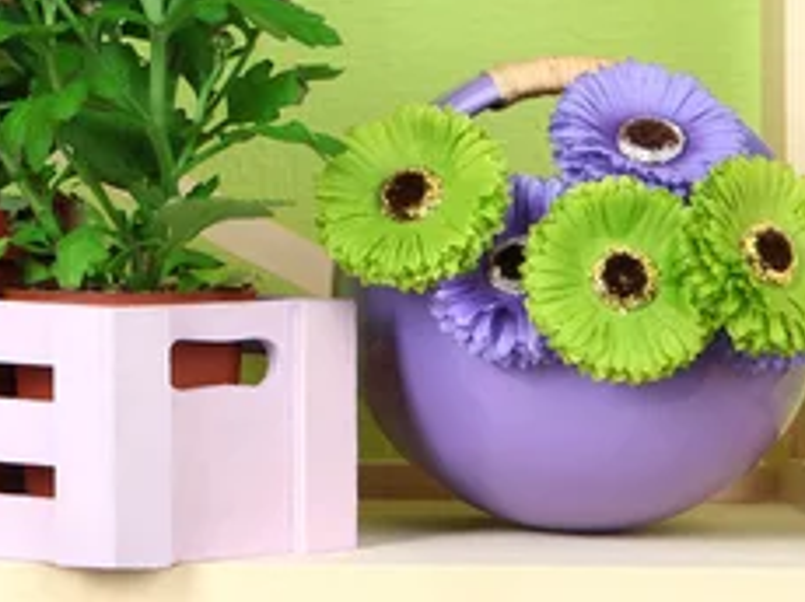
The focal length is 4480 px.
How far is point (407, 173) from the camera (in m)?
1.967
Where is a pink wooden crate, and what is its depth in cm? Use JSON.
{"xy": [85, 428], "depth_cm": 187.4}
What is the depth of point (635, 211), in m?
1.933
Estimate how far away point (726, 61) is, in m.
2.248
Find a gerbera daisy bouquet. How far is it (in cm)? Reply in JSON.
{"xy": [600, 232], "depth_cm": 193.3}
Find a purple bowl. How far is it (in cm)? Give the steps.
Position in the image: (565, 425)
Endpoints: (362, 390), (761, 456)
Size in pixels = sqrt((761 - 362)^2 + (456 - 390)^2) = 404 px
Real size: about 17.7 cm
Depth = focal length * real size / size in pixels = 4480 * 17.7 / 404 = 196.3 cm
